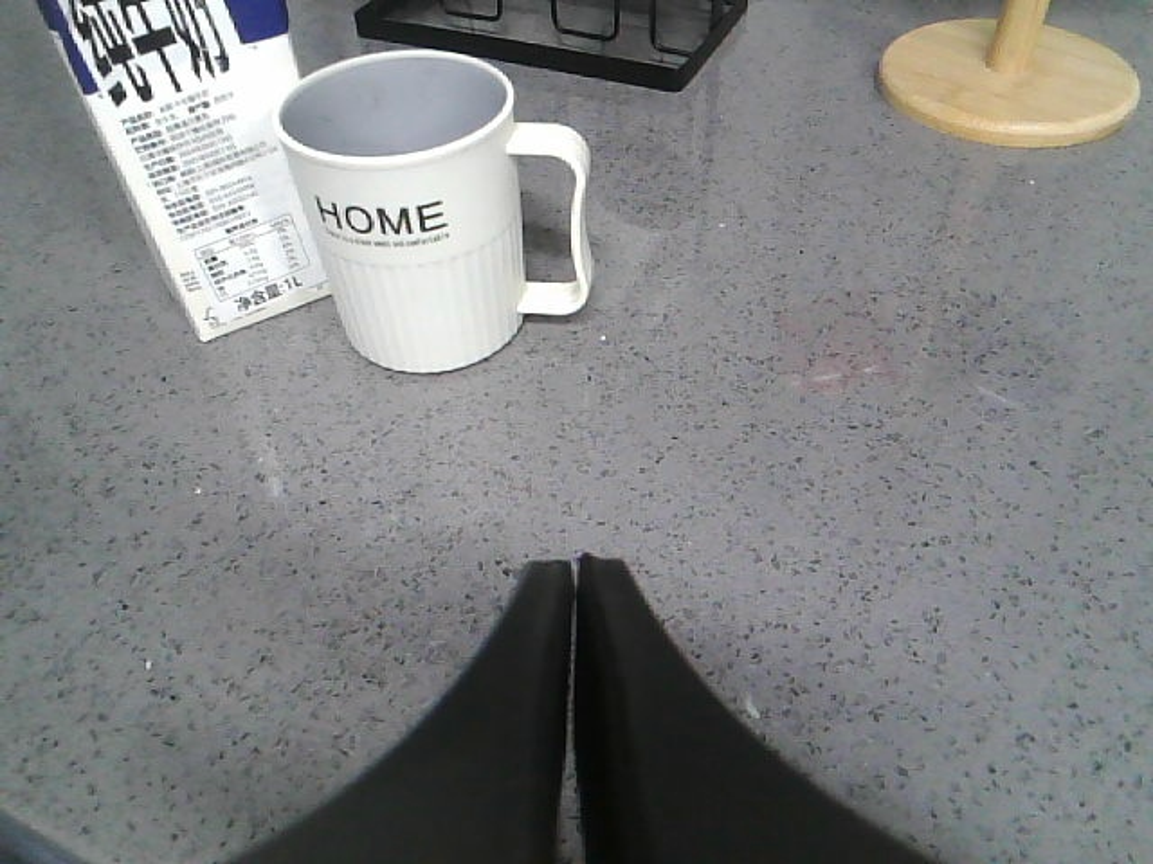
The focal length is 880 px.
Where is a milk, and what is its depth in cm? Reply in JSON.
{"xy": [182, 171], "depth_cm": 33.1}
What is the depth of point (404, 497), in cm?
30.9
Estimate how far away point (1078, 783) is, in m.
0.235
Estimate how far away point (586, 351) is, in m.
0.358
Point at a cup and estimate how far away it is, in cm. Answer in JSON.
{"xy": [417, 207], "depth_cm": 29.6}
